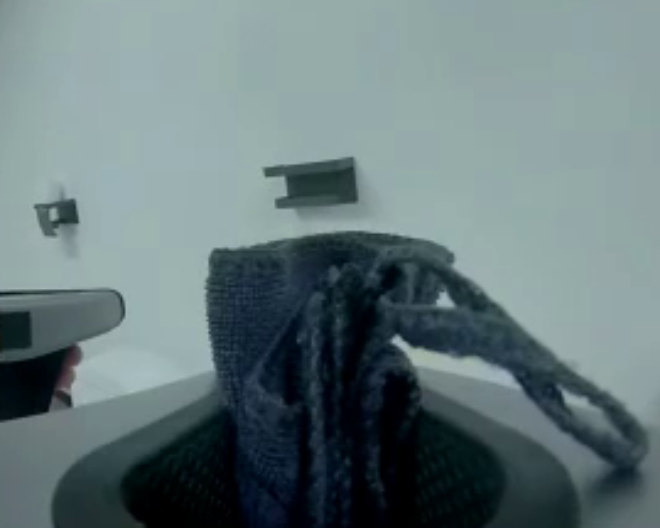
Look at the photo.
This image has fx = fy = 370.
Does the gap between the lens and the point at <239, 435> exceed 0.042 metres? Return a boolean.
True
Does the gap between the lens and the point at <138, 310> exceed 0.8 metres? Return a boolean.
True
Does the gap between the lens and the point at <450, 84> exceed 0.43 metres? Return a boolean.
True
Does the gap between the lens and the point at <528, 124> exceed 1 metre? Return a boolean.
False
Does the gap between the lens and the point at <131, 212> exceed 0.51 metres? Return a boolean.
True
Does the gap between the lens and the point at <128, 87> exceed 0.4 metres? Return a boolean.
True
